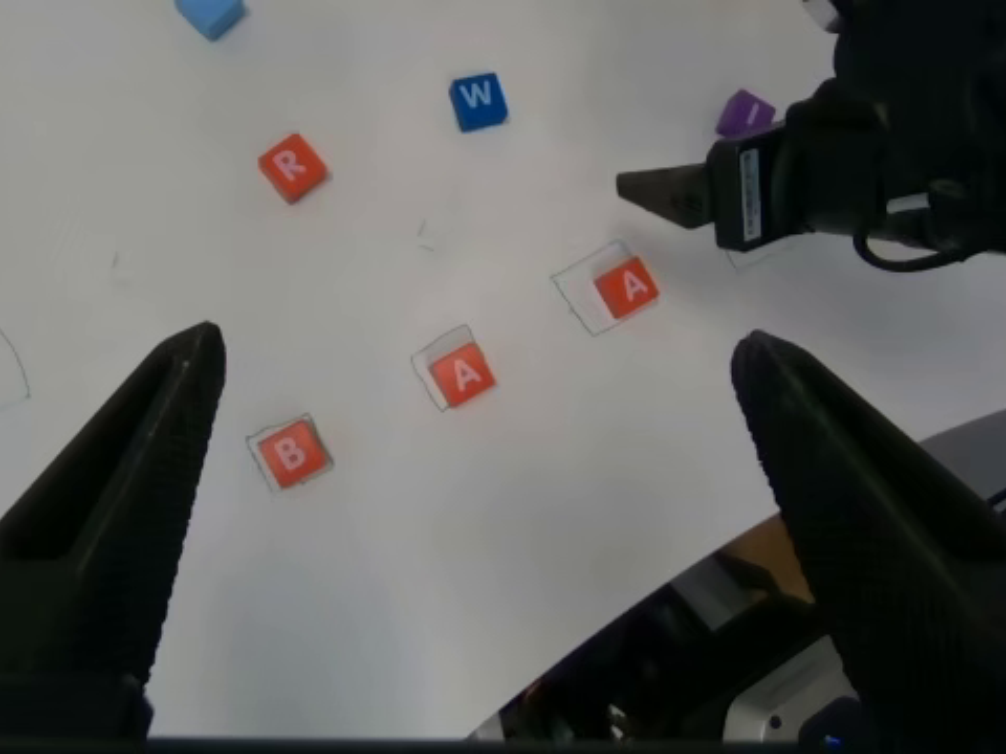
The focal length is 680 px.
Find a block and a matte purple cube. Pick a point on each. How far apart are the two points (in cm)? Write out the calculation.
Block: pixel (478, 93), depth ≈ 43.0 cm
Matte purple cube: pixel (753, 105), depth ≈ 46.3 cm
Difference across the image ≈ 19.2 cm
Depth difference = 46.3 - 43.0 = 3.3 cm
Distance = √(difference across the image² + depth difference²) = √(19.2² + 3.3²) = 19.5 cm
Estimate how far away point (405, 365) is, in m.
0.42
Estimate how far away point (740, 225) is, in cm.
30.6
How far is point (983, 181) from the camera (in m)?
0.21
